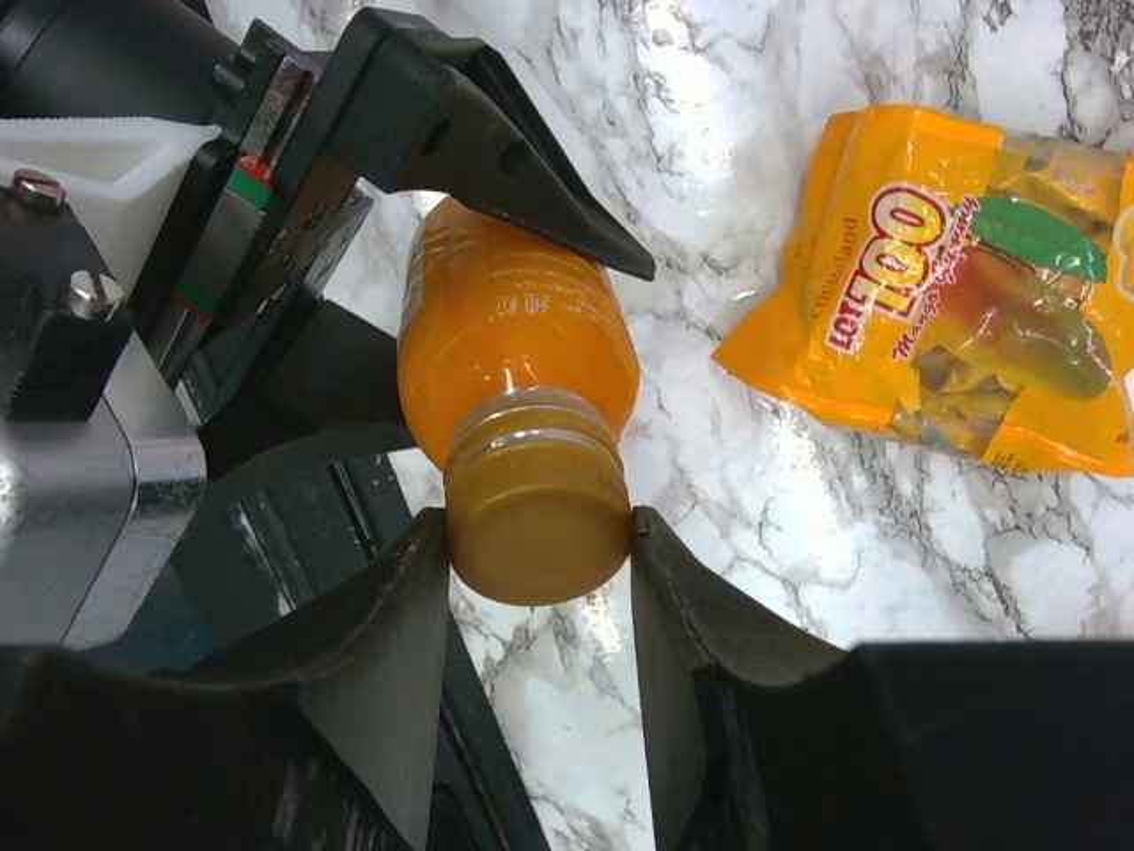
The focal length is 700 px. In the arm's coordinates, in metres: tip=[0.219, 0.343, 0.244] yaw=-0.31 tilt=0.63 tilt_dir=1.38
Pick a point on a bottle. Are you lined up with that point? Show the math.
Bottle: at (518, 362)
Spot straight below the gripper: (543, 521)
Offset right in the picture ~ -0.008 m
Offset up in the picture ~ 0.031 m
Picture right, in the arm's axes = (cos(yaw), sin(yaw)) = (cos(-0.31), sin(-0.31)) = (0.952, -0.305)
Picture up, in the arm's axes = (-sin(yaw), cos(yaw)) = (0.305, 0.952)
Move = offset right * picture right + offset up * picture up = -0.008 * (0.952, -0.305) + 0.031 * (0.305, 0.952) = (0.002, 0.032) m
New position = tip + move = (0.219, 0.343) + (0.002, 0.032) = (0.221, 0.375) m
Distance to move = sqrt(0.002**2 + 0.032**2) = 0.032 m
Lined up (within 0.02 m)? 0.032 >= 0.02, so no
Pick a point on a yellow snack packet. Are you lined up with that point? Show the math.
Yellow snack packet: at (950, 309)
Spot straight below the gripper: (543, 521)
Offset right in the picture ~ 0.147 m
Offset up in the picture ~ 0.032 m
Picture right, in the arm's axes = (cos(yaw), sin(yaw)) = (cos(-0.31), sin(-0.31)) = (0.952, -0.305)
Picture up, in the arm's axes = (-sin(yaw), cos(yaw)) = (0.305, 0.952)
Move = offset right * picture right + offset up * picture up = 0.147 * (0.952, -0.305) + 0.032 * (0.305, 0.952) = (0.150, -0.014) m
New position = tip + move = (0.219, 0.343) + (0.150, -0.014) = (0.369, 0.329) m
Distance to move = sqrt(0.150**2 + (-0.014)**2) = 0.151 m
Lined up (within 0.02 m)? 0.151 >= 0.02, so no
